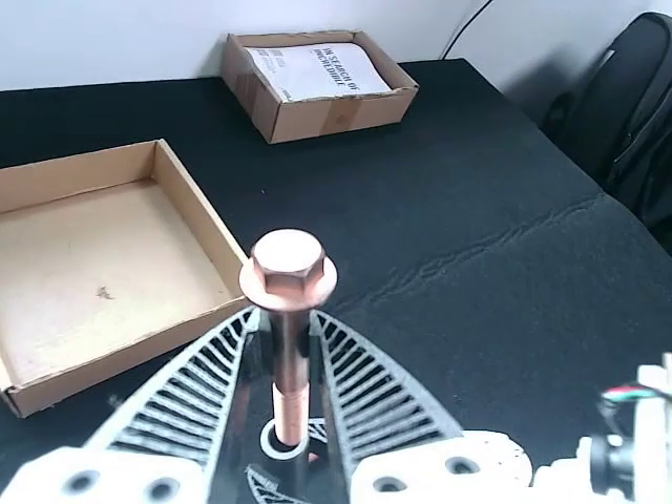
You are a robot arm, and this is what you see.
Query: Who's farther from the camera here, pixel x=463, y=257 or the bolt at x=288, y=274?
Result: pixel x=463, y=257
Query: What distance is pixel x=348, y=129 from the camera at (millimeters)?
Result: 561 mm
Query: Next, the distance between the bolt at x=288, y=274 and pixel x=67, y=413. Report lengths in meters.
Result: 0.24 m
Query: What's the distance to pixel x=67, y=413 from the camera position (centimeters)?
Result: 28 cm
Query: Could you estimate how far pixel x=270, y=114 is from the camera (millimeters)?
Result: 482 mm
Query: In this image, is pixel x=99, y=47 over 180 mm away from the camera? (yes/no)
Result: yes
